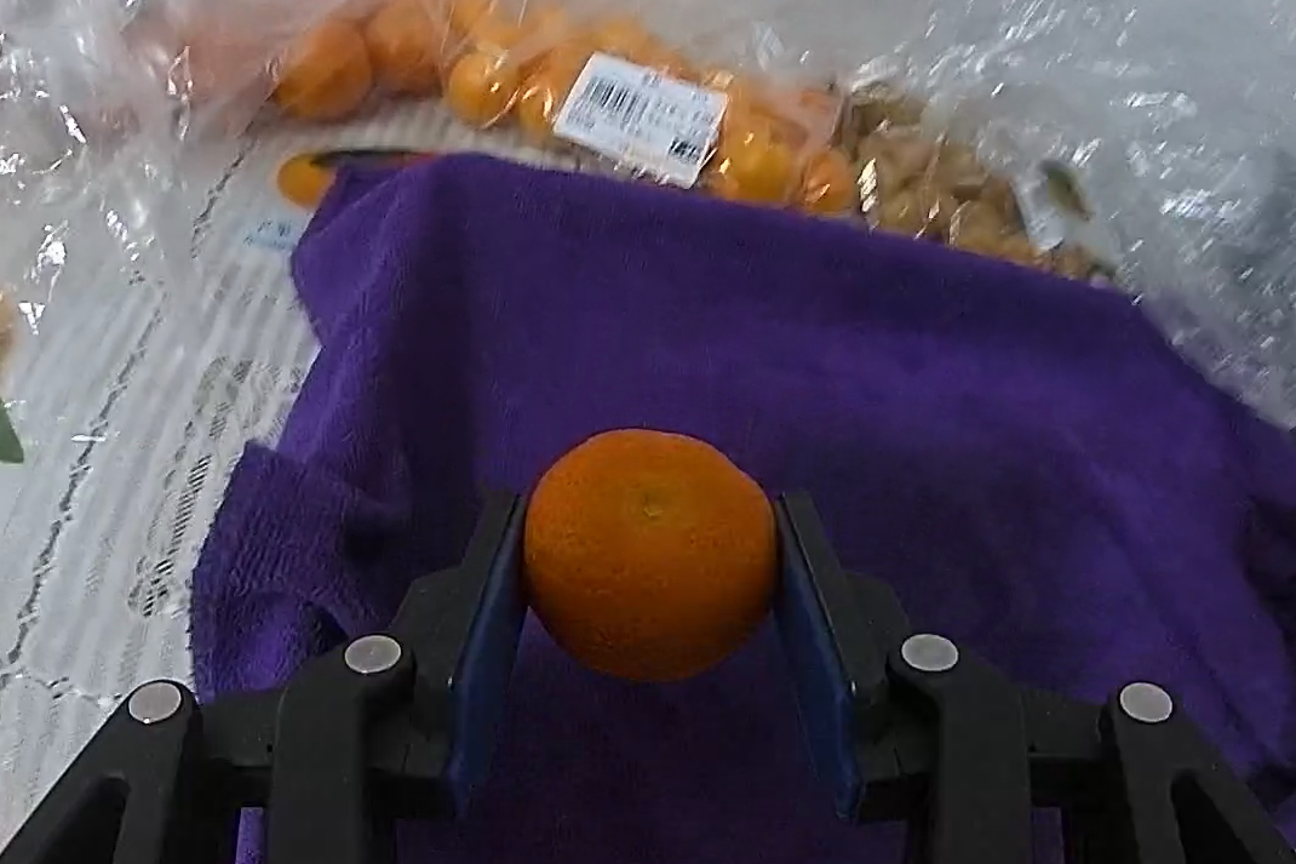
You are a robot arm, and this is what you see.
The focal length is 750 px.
1. I'm about to grab the small orange fruit at (649, 539). How wide is it? Roughly is fine. Reply in plain English.
About 4 cm across.
2. Estimate how far from the lens the small orange fruit at (649, 539) is. Roughly is fine. Reply in plain English.
It's roughly 10 cm from the lens.
